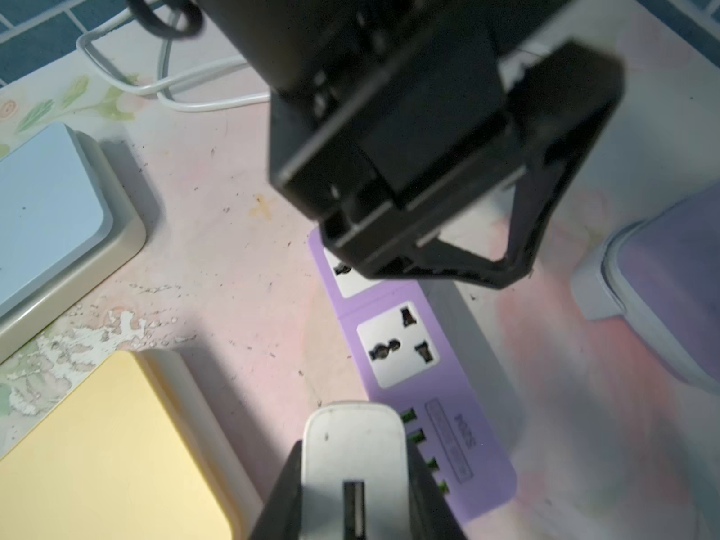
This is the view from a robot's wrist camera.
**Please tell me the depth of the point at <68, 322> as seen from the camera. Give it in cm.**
Around 22.0 cm

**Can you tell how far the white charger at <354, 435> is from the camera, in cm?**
Around 7.9 cm

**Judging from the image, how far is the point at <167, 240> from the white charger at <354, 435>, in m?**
Around 0.227 m

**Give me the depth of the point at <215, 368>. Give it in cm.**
Around 19.7 cm

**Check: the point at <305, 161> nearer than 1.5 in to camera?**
Nope

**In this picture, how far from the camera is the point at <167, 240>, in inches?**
Around 9.3 in

